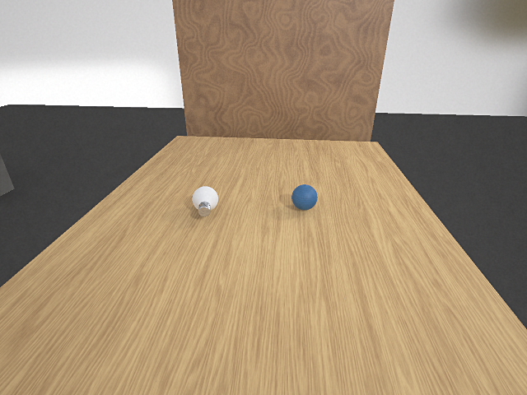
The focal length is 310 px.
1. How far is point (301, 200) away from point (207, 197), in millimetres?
138
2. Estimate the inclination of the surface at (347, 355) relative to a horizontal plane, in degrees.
0
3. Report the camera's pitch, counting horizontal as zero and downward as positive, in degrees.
28
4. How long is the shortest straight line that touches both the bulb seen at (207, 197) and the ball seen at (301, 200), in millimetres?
113
